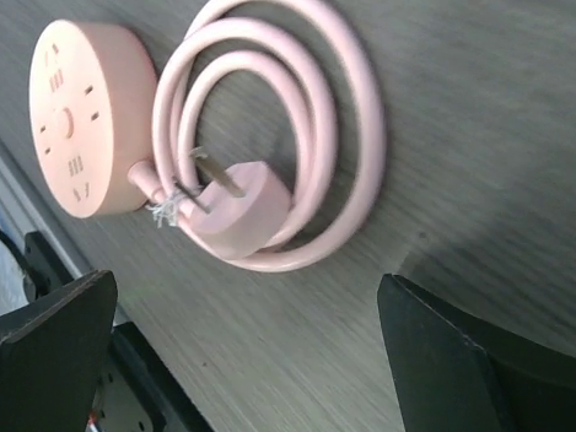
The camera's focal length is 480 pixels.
Pixel <329, 339> sits 18 cm from the camera.
Pixel <70, 358> sits 11 cm from the camera.
Pixel <54, 280> sits 34 cm from the camera.
Pixel <572, 154> sits 12 cm from the camera.
Pixel <372, 31> sits 15 cm from the camera.
Pixel <408, 15> sits 14 cm from the camera.
Taking depth into account, pixel <54, 280> and pixel <329, 339> are 25 cm apart.
Pixel <571, 69> sits 12 cm from the camera.
